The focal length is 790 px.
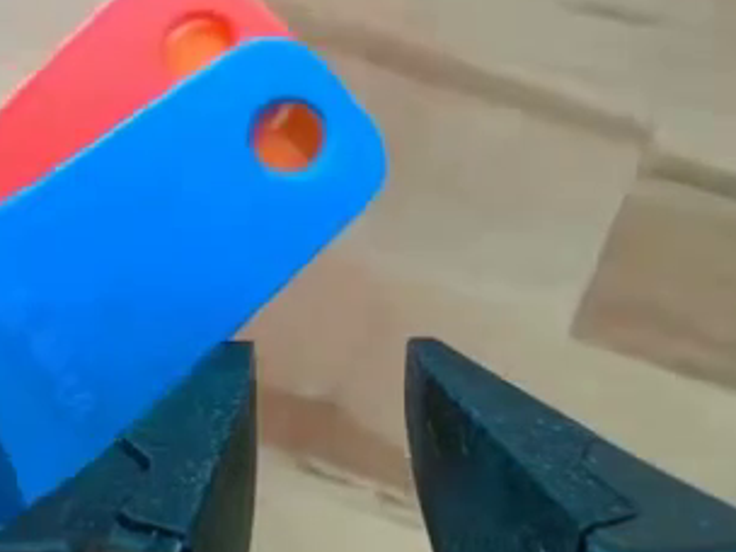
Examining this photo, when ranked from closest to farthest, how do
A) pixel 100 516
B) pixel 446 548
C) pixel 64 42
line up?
pixel 100 516, pixel 446 548, pixel 64 42

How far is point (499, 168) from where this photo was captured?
0.159 meters

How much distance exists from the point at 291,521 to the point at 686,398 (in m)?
0.086

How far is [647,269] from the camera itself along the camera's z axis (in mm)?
163

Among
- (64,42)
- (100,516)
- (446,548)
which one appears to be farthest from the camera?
(64,42)

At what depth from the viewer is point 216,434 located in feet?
0.243

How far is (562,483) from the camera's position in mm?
69

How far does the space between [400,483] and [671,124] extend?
91 millimetres

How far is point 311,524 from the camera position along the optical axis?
17.5 cm

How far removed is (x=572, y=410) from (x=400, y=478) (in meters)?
0.038

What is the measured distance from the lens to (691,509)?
67mm

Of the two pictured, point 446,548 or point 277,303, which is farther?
point 277,303

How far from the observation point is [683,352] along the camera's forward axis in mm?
167

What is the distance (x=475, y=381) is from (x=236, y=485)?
0.031m

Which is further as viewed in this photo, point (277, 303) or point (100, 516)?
point (277, 303)

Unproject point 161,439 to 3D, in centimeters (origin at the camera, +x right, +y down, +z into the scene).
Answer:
(-1.9, 1.5, 7.2)

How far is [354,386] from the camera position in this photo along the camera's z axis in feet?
0.551

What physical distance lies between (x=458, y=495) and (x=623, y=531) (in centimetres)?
2.7

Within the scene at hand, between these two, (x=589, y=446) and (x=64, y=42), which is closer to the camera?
(x=589, y=446)

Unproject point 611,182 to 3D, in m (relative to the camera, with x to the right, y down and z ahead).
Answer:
(0.047, -0.018, 0.159)

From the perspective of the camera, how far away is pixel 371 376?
16.8 cm

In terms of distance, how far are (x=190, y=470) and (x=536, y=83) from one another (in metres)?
0.114

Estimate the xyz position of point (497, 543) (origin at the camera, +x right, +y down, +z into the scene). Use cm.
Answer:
(1.2, 2.5, 7.8)
